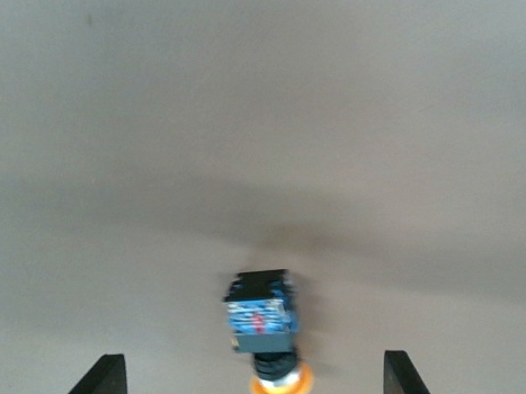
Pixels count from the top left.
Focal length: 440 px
The straight-line distance between the gripper tips and the yellow-capped button @ (265,333) is 8 cm.
